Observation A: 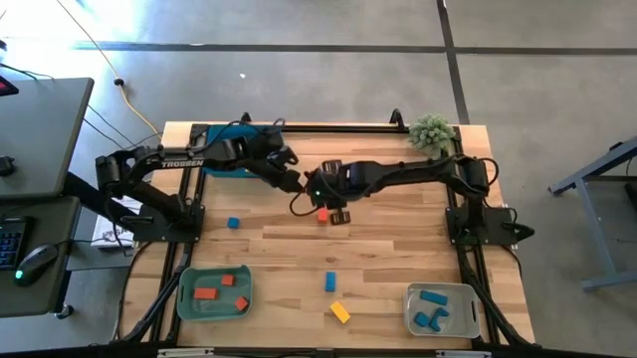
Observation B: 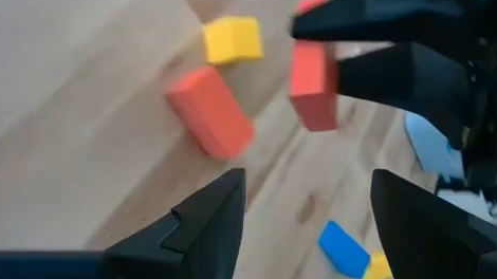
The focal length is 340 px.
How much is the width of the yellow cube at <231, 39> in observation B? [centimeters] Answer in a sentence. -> Measured across, the yellow cube at <231, 39> in observation B comes to 4.4 centimetres.
